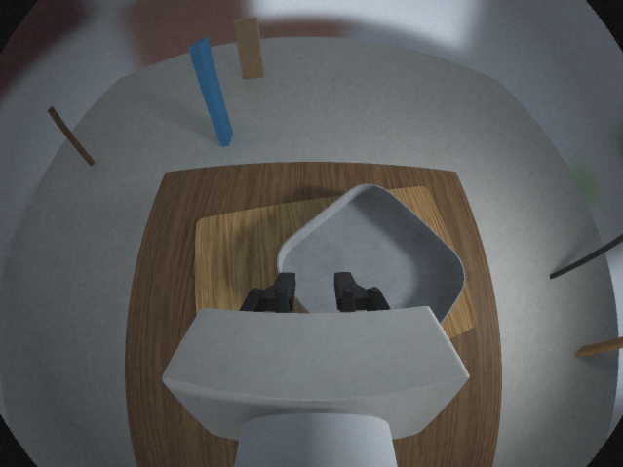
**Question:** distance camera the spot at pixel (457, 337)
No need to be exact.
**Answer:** 26 cm from the camera.

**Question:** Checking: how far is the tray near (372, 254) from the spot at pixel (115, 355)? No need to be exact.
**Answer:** My estimate is 161 cm.

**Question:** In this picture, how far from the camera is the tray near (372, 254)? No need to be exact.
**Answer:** The camera is 31 cm from the tray near (372, 254).

